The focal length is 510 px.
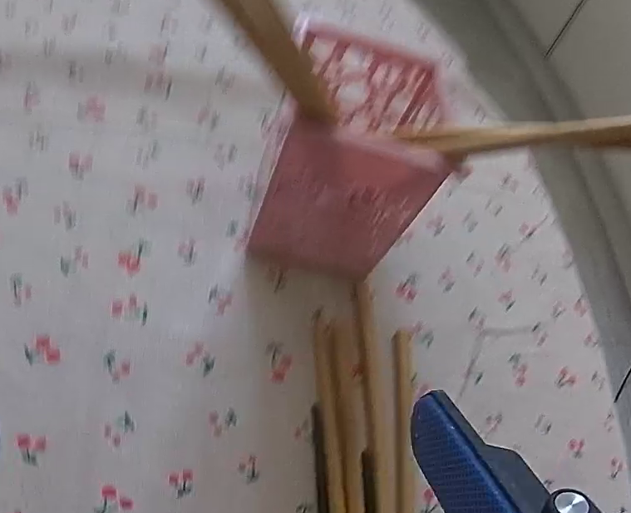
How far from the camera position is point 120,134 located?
28.0cm

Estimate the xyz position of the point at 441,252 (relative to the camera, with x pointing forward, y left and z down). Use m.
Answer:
(0.315, -0.080, -0.003)

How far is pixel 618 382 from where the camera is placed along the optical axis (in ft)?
2.255

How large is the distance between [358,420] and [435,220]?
14.5 centimetres

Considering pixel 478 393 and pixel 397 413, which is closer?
pixel 397 413

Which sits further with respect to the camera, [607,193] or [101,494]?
[607,193]

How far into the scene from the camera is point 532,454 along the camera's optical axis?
0.266 m

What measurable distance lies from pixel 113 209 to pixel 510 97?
0.934m

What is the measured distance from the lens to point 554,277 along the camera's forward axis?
344 millimetres

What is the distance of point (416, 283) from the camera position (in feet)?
0.973

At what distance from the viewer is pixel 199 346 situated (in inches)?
9.21

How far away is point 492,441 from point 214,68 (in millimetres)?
288

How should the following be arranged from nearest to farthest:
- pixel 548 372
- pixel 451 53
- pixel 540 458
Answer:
1. pixel 540 458
2. pixel 548 372
3. pixel 451 53

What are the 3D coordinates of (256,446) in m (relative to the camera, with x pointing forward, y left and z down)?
(0.219, 0.024, 0.085)

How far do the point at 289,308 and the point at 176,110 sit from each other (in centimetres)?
14.4

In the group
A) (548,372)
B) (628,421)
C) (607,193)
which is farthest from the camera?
(607,193)

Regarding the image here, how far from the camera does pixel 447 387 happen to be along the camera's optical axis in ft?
0.879

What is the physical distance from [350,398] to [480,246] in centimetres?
14.8

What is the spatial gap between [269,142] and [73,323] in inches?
6.43

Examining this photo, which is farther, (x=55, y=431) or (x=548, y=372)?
(x=548, y=372)

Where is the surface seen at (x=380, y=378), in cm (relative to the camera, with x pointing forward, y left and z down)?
(25.7, -3.4, 6.2)

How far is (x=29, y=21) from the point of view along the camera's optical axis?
302 millimetres

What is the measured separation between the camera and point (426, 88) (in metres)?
0.243
